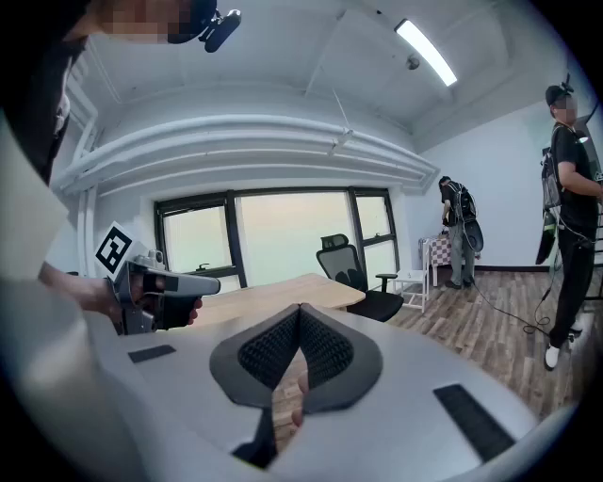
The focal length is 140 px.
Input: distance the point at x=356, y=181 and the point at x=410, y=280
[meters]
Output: 1.47 m
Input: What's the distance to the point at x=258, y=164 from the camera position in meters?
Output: 1.29 m
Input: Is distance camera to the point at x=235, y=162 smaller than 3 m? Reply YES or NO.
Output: YES
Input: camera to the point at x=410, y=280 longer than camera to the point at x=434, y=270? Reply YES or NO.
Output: NO
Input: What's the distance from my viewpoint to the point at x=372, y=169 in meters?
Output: 1.91 m
